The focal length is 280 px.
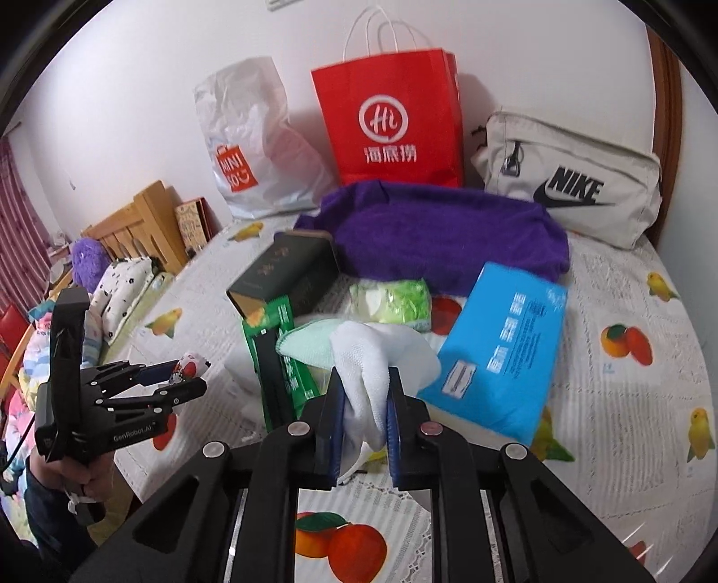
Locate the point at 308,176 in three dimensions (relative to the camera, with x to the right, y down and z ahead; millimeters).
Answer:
(-106, -240, 470)

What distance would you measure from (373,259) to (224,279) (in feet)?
0.832

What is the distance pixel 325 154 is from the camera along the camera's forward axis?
0.537 meters

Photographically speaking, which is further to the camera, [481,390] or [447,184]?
[447,184]

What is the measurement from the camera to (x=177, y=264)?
34.39 inches

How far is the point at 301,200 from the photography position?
0.486 m

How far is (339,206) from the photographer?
44.2 cm

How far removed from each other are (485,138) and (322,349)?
1.658ft

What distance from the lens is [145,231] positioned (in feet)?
2.776

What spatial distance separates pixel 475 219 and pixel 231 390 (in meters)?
0.403

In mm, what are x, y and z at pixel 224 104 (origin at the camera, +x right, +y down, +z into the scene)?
(-240, -342, 332)

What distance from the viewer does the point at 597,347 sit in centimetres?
20.7

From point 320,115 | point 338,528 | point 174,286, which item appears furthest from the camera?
point 320,115

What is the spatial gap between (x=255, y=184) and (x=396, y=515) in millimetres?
523

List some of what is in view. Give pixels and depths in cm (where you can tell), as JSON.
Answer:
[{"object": "wooden headboard", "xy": [135, 219], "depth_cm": 79.8}, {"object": "small patterned box", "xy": [192, 221], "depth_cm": 77.8}, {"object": "striped curtain", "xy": [17, 215]}, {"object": "white wall", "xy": [135, 89]}, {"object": "floppy white glove", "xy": [377, 358], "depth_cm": 11.1}, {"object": "red paper bag", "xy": [390, 121], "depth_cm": 37.2}]

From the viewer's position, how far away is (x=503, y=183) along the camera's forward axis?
0.370 meters

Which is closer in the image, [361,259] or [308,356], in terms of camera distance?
[308,356]

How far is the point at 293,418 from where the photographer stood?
0.631 ft
